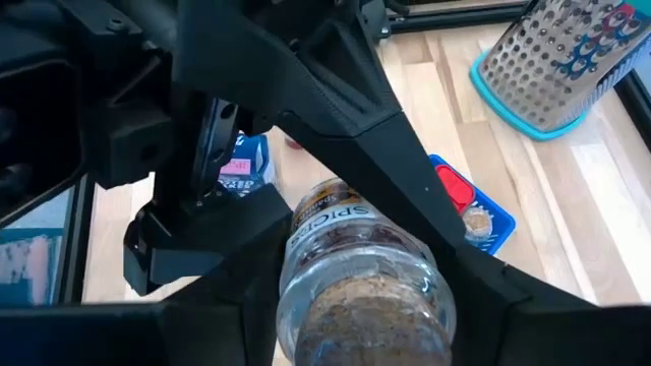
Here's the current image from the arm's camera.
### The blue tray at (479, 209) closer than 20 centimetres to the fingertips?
No

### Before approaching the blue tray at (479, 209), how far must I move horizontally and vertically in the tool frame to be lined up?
14.8 centimetres right; 8.9 centimetres down

